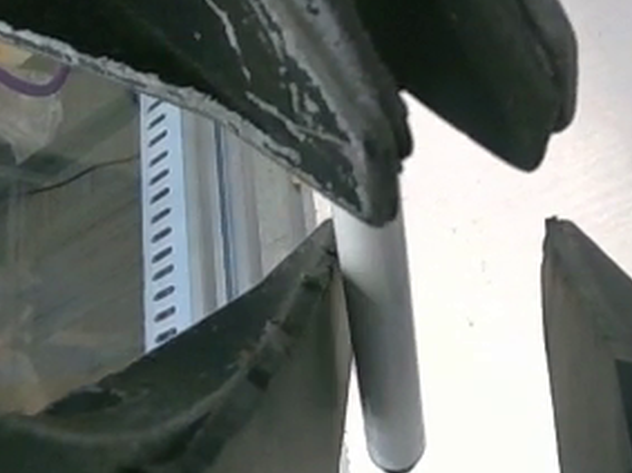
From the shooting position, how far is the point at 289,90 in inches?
3.18

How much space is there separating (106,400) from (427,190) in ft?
0.90

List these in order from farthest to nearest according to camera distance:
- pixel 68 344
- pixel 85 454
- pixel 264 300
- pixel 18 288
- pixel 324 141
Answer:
pixel 18 288
pixel 68 344
pixel 264 300
pixel 324 141
pixel 85 454

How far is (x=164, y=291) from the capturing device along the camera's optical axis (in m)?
0.46

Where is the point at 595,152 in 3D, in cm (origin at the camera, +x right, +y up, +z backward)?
(9.7, 2.9, -29.3)

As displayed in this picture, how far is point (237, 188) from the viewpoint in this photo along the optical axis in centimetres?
43.4

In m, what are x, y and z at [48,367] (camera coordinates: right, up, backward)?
(-0.152, -0.074, -0.546)

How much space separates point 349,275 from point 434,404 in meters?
0.21

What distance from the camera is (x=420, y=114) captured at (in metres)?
0.35

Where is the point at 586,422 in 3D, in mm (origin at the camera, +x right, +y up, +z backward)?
(30, -21, -97)

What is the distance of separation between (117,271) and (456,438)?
10.22 inches

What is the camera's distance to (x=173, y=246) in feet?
1.51

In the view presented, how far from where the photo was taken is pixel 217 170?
0.45 meters

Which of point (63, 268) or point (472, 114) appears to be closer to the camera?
point (472, 114)

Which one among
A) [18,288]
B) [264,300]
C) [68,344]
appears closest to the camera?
[264,300]

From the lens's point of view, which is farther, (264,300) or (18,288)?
(18,288)

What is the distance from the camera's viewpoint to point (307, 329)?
100mm

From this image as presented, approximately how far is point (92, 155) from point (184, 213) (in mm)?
129

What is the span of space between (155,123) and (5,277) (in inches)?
7.17

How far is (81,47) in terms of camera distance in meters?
0.11

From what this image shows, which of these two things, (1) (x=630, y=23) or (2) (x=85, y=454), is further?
(1) (x=630, y=23)

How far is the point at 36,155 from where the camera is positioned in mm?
613
